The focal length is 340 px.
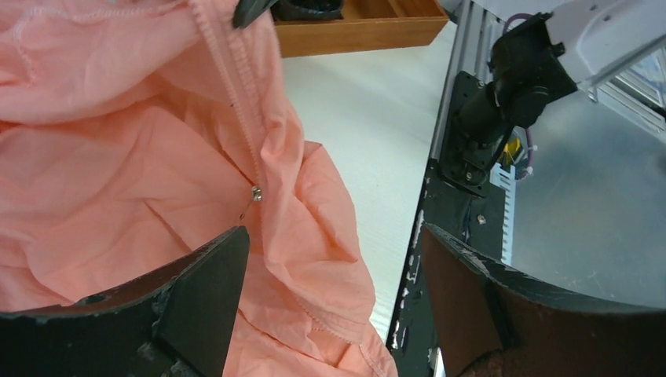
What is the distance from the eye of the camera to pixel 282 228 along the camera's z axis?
0.824ft

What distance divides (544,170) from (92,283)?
1.776 ft

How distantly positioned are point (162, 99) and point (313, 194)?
0.139 m

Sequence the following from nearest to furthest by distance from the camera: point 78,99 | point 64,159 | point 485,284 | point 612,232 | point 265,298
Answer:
point 485,284 → point 78,99 → point 64,159 → point 265,298 → point 612,232

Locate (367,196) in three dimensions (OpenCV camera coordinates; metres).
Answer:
(0.031, 0.008, 0.362)

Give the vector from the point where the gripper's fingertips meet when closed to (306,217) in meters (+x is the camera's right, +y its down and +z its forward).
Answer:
(-0.022, 0.003, 0.108)

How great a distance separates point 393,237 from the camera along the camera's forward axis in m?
0.354

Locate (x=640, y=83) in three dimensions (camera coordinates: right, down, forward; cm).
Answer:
(66.3, -23.3, 73.9)

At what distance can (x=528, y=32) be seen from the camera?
341 mm

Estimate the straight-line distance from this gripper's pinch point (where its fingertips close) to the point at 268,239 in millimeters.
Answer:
96

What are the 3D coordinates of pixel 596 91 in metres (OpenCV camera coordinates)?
(0.500, -0.190, 0.651)

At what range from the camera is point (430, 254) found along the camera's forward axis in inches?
5.20

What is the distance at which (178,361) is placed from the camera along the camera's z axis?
0.273ft

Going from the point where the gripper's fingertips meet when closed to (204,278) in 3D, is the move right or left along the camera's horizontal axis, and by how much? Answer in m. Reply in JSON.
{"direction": "left", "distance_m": 0.037}

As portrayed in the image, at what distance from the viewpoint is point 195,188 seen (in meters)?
0.268

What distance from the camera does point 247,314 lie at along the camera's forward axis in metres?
0.257

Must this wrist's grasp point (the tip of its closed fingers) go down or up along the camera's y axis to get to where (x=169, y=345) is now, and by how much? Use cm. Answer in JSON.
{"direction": "down", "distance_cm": 1.8}

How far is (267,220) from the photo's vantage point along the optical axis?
226 mm

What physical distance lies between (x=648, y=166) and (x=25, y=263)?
85.2 centimetres

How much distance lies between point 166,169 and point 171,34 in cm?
13.5

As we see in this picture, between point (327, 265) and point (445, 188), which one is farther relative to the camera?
point (445, 188)

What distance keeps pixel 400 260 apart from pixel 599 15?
0.282m

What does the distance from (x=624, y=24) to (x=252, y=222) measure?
35.3 centimetres

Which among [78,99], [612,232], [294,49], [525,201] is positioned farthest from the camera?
[612,232]

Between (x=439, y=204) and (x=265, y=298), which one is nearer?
(x=265, y=298)

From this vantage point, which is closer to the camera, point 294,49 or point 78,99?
point 78,99

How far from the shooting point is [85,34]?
169 mm
